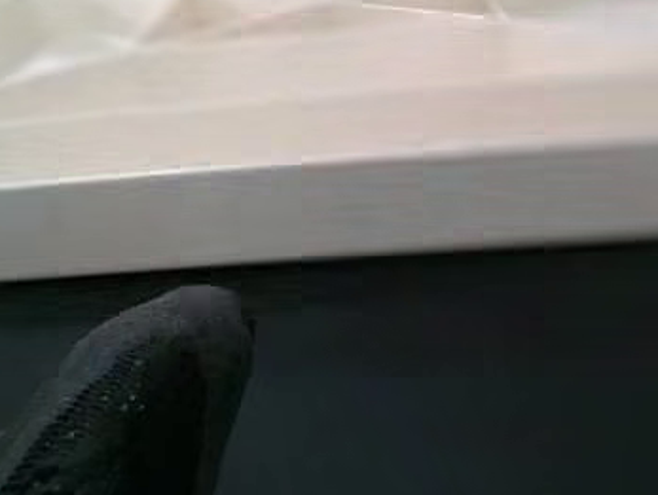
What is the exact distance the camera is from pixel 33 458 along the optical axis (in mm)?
67

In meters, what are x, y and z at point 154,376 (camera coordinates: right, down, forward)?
(-0.016, 0.012, 0.077)

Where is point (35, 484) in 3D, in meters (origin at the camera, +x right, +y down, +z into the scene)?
(-0.023, 0.019, 0.065)

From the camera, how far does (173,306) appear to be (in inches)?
3.54

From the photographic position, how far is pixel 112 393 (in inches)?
2.84

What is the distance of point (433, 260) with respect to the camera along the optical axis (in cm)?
24.3

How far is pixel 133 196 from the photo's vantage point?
0.774ft

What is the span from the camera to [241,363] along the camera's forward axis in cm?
9.8

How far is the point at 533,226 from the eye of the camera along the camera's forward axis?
0.23 metres

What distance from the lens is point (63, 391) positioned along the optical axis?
7.2 centimetres

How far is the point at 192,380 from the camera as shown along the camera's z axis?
3.27 inches
